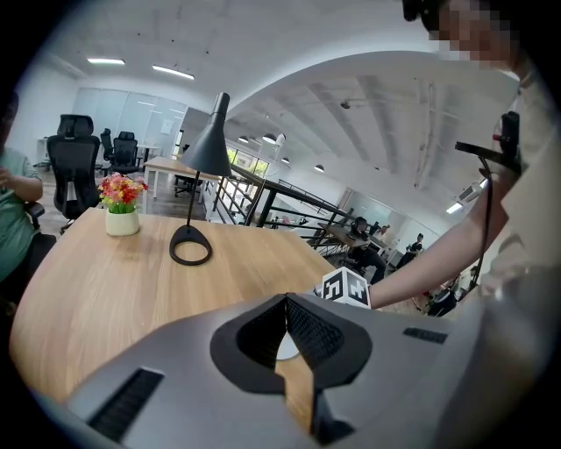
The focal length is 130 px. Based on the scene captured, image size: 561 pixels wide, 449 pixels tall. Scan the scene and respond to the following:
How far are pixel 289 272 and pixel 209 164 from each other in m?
0.469

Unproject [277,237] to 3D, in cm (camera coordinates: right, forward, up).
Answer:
(-2.7, 79.1, -6.6)

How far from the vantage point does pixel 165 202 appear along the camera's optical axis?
6.221 ft

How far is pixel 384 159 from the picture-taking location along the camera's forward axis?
353.7 centimetres

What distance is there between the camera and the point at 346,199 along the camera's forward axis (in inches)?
225.26

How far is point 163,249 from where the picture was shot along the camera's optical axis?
338mm

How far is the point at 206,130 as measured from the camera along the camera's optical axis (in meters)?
0.280

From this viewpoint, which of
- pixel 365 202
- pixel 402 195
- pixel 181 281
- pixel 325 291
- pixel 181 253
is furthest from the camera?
pixel 365 202

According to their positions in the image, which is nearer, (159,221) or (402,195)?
(159,221)

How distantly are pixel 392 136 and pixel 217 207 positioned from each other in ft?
14.149

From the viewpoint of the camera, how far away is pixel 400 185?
13.303 ft

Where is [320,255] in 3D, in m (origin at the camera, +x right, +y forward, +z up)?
(0.241, 0.798, -0.184)

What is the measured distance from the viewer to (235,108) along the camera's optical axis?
2219 mm

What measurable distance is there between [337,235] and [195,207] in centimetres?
250.3

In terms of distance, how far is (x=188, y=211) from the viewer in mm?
1981

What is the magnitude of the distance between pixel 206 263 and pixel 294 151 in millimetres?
6757

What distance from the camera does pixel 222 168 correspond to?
0.975 ft

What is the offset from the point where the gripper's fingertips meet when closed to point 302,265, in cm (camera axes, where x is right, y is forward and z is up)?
(9.3, 50.9, -13.5)

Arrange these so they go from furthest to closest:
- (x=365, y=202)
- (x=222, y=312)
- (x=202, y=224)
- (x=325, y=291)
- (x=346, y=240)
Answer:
(x=365, y=202) → (x=346, y=240) → (x=202, y=224) → (x=325, y=291) → (x=222, y=312)

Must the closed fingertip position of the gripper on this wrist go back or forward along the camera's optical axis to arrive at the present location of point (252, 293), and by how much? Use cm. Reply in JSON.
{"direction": "forward", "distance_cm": 25.2}

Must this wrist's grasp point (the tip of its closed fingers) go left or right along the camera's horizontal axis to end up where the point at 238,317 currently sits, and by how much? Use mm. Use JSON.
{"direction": "left", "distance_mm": 34}

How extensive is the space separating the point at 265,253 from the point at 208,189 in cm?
287.5

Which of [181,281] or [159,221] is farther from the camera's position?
[159,221]

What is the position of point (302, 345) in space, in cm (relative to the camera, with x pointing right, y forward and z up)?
(1.5, 7.5, -8.6)

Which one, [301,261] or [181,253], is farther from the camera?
[301,261]

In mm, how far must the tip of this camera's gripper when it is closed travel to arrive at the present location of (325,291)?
149

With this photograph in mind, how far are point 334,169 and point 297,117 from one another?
287.1 centimetres
